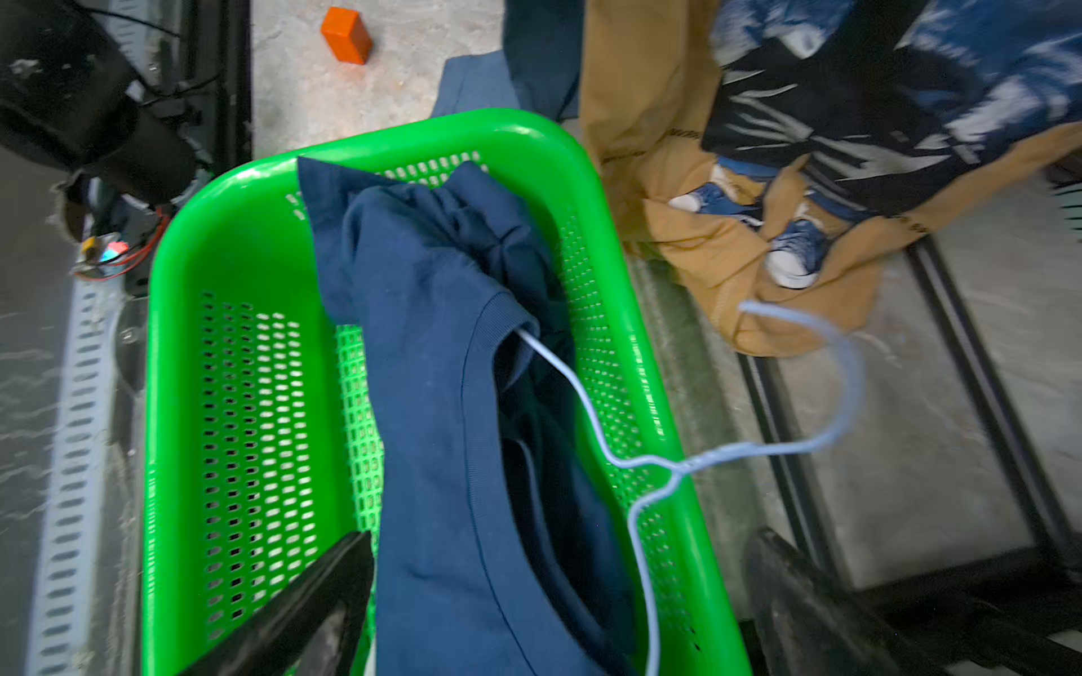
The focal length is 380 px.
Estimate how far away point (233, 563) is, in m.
0.205
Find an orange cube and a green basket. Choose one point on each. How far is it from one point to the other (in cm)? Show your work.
Orange cube: at (344, 29), depth ~ 35.8 cm
Green basket: at (265, 449), depth ~ 24.1 cm
Offset across the image ~ 33.7 cm
Depth offset = 35.8 - 24.1 = 11.7 cm
Distance = sqrt(offset across the image**2 + depth offset**2) = sqrt(33.7**2 + 11.7**2) = 35.7 cm
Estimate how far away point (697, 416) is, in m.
0.295
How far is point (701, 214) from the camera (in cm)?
29.0
